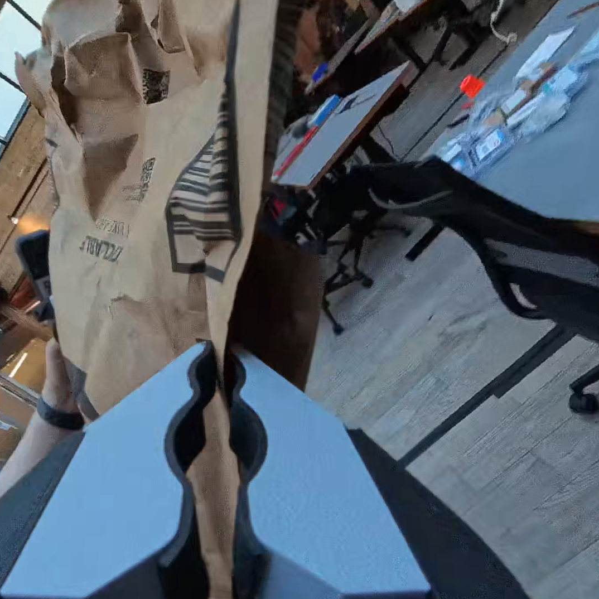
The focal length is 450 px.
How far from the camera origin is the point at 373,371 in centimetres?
244.0

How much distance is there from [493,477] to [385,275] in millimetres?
1788

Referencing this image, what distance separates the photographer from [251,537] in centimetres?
6.6

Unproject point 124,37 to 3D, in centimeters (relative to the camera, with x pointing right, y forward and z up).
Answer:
(-9.9, 26.2, 14.0)

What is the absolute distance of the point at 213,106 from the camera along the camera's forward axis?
19.2 cm

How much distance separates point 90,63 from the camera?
288 mm

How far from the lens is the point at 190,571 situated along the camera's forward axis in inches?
2.76

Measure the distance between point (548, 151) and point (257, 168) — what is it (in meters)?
1.11

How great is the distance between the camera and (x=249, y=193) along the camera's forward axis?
0.12m

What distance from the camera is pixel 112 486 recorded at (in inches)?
2.84

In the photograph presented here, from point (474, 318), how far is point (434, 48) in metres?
4.64

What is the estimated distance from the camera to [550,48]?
1.45 m

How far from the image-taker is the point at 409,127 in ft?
16.70

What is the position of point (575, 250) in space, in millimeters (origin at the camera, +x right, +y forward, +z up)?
(473, 931, 69)

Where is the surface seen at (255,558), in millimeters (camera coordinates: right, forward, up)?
(-7, 64, -40)
